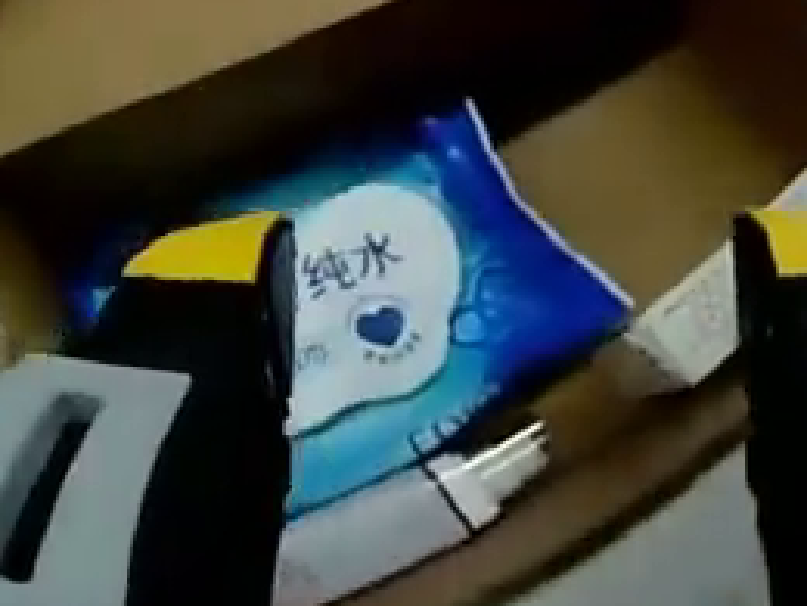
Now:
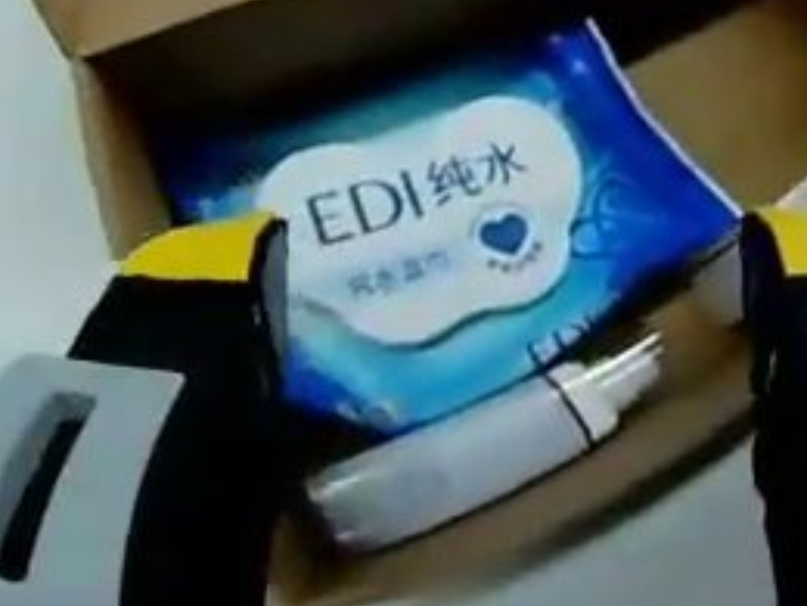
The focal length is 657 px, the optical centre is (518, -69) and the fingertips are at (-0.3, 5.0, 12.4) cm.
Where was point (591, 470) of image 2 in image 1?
[472, 558]
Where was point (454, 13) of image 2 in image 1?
[331, 96]
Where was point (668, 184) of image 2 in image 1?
[549, 272]
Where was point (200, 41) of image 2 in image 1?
[80, 144]
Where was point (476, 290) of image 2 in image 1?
[354, 382]
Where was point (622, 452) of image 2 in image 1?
[508, 537]
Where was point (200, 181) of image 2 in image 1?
[91, 274]
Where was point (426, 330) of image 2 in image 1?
[311, 419]
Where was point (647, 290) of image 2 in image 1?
[525, 383]
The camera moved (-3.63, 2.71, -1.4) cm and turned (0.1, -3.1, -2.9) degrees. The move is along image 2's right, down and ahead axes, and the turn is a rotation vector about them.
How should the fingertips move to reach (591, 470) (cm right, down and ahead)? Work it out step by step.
Match in image 1: (472, 558)
Lens distortion: too large to triangulate
Estimated depth ≈ 13.1 cm
Right of the camera ≈ 1.9 cm
Down from the camera ≈ 14.4 cm
From the fingertips = (right, down, depth) - fingertips = (1.9, 14.4, 13.1) - (-0.3, 5.0, 12.4) = (2.2, 9.4, 0.7) cm
Between the fingers? no
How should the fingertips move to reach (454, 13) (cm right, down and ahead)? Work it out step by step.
Match in image 1: (331, 96)
Lens distortion: too large to triangulate
Estimated depth ≈ 22.1 cm
Right of the camera = (x - centre x) · depth / focal length = (454 - 518) · 22.1 / 657 = -2.2 cm
Down from the camera = (y - centre y) · depth / focal length = (13 - (-69)) · 22.1 / 657 = 2.8 cm
From the fingertips = (right, down, depth) - fingertips = (-2.2, 2.8, 22.1) - (-0.3, 5.0, 12.4) = (-1.9, -2.2, 9.7) cm
Between the fingers? no
